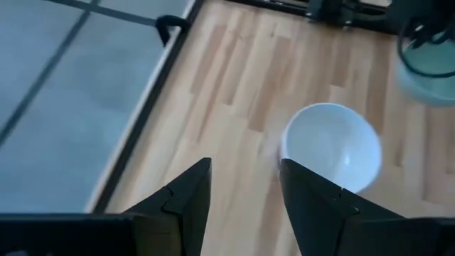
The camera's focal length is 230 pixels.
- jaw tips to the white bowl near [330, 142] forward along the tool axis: 28cm
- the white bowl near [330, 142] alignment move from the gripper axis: right: 17cm, down: 10cm
